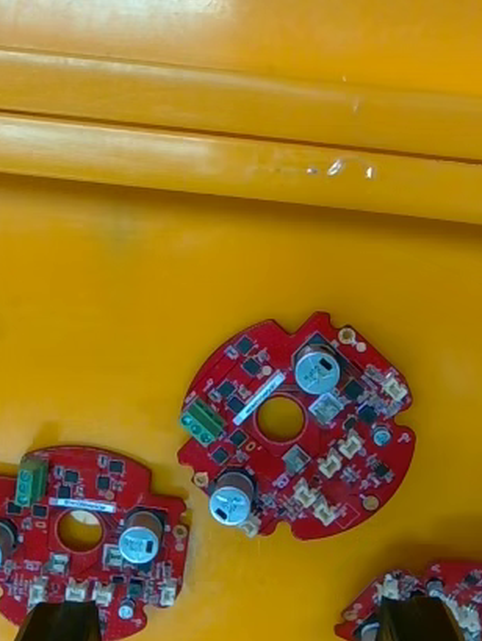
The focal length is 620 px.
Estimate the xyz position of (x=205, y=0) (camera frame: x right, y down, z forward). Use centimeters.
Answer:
(-1.2, -10.9, 20.9)

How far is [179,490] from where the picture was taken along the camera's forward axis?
262 mm

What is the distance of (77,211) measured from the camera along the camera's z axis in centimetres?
22.9

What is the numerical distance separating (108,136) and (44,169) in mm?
20

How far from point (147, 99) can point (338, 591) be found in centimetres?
22.6

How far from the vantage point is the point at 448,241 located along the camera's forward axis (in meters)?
0.230

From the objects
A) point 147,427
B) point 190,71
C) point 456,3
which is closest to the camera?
point 190,71

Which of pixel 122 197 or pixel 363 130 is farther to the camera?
pixel 122 197

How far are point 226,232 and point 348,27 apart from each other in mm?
82

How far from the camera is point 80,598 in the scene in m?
0.261

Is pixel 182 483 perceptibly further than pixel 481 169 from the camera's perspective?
Yes

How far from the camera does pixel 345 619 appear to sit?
0.912 ft

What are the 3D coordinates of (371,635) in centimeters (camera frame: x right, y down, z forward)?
(5.8, 14.1, 27.0)

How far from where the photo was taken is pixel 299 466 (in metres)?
0.245

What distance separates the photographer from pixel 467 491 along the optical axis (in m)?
0.260

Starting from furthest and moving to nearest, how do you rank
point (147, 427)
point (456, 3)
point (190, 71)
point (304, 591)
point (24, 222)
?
point (304, 591)
point (147, 427)
point (24, 222)
point (456, 3)
point (190, 71)

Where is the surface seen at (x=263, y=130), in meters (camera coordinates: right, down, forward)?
(0.006, -0.049, 0.159)

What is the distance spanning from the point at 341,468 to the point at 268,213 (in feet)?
0.340

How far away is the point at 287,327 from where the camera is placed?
9.46 inches

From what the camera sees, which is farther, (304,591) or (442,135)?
(304,591)

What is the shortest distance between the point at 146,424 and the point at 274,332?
67mm

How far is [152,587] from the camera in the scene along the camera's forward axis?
0.263 m

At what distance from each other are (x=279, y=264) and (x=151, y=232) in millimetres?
50
